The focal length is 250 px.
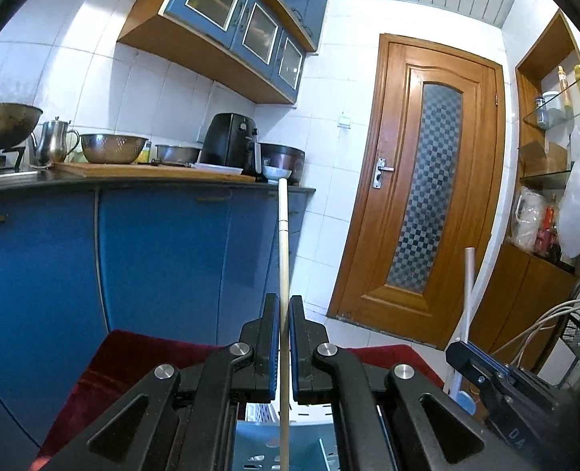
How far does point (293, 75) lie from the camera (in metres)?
1.29

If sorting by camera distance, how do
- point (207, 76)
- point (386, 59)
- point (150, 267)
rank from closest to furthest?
point (150, 267), point (207, 76), point (386, 59)

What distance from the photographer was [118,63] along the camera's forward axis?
0.61 m

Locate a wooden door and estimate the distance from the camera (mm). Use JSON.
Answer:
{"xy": [427, 196], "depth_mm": 1219}

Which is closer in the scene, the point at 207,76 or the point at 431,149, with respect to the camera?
the point at 207,76

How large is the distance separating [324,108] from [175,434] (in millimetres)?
1594

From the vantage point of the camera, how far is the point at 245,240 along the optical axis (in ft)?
3.09

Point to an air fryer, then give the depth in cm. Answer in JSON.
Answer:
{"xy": [230, 141], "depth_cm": 99.0}

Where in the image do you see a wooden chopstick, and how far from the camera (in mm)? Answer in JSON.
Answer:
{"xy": [284, 248], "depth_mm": 135}

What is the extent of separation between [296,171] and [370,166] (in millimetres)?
427

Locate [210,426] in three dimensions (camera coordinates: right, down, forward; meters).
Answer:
(-0.020, 0.048, 0.046)

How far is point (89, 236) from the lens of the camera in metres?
0.36

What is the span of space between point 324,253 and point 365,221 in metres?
0.33

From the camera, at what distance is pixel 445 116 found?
1097 millimetres

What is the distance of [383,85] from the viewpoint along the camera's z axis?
120.1 centimetres

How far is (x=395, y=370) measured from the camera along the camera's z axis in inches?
2.61

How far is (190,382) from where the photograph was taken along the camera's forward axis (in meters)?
0.07

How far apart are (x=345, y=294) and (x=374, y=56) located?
1538mm

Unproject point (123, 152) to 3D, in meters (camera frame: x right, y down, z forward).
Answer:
(-0.420, -0.213, 0.491)

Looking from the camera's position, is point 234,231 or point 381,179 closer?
point 234,231

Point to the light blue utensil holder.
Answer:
[308, 456]
